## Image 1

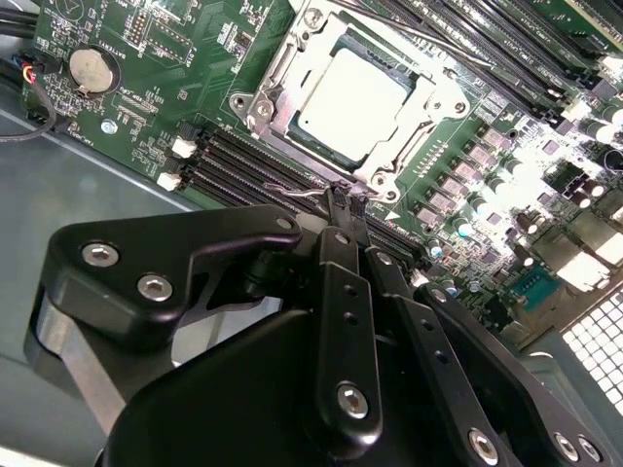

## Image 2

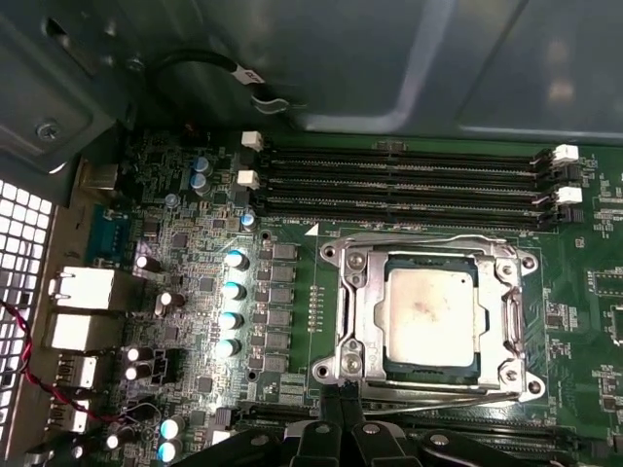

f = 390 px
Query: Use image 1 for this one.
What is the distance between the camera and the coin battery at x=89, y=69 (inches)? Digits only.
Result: 7.1
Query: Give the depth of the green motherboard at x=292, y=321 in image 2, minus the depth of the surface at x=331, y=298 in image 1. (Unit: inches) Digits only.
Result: 3.7
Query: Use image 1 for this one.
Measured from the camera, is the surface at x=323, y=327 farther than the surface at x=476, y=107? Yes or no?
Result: no
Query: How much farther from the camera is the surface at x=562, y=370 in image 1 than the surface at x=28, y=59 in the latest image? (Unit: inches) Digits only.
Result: 3.3
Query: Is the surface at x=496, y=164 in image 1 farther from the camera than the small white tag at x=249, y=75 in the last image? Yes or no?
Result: yes
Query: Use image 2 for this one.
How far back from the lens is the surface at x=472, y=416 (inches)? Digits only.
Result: 6.6
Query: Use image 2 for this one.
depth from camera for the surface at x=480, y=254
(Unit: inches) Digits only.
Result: 7.1
